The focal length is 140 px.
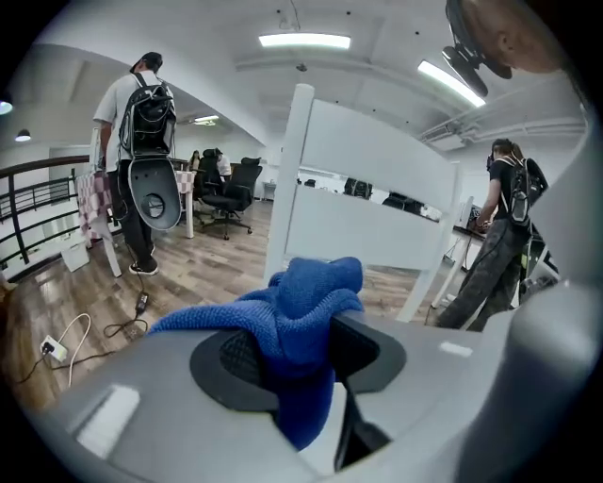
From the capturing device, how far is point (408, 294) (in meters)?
1.18

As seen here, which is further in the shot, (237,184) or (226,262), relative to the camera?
(237,184)

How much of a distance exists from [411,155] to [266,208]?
4.16m

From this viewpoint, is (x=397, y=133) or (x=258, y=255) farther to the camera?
(x=258, y=255)

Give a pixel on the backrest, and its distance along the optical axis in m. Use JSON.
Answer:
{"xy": [363, 204], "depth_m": 0.194}

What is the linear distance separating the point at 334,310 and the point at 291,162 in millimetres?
169

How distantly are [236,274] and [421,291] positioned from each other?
1156 millimetres

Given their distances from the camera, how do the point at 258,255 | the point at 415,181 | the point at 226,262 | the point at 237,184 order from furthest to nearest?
the point at 237,184
the point at 258,255
the point at 226,262
the point at 415,181

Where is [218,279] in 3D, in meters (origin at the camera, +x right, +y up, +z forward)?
(-0.602, -0.315, 0.983)

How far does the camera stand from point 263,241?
1.84 meters

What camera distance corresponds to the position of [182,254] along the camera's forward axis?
45.50 inches

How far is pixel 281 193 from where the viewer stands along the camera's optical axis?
7.01 inches

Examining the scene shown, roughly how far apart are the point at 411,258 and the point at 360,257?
11.6cm

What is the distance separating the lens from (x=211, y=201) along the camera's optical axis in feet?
5.13

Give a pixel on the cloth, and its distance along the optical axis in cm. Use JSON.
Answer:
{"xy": [306, 324], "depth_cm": 7.3}

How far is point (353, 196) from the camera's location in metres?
0.19

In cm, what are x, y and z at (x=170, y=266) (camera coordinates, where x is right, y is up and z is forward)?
(-106.8, -23.6, 95.2)

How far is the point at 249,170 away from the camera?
1.96m

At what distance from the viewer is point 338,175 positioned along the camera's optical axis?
187 millimetres

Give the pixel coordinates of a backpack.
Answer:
[141, 159]
